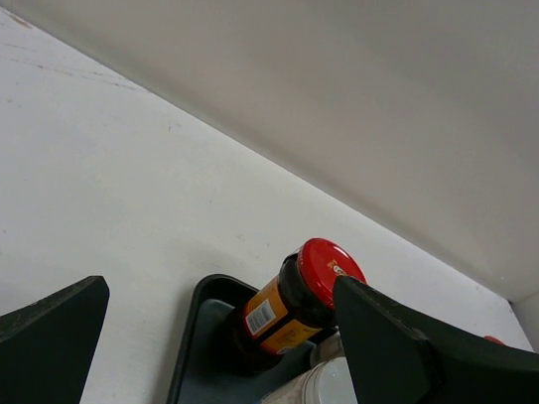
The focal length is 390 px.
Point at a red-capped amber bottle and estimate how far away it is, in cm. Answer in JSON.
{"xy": [292, 308], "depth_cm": 30.0}
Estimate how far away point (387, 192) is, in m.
0.70
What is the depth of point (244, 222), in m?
0.51
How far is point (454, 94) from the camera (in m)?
0.56
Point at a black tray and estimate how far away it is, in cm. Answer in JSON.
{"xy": [205, 394], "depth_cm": 33.1}
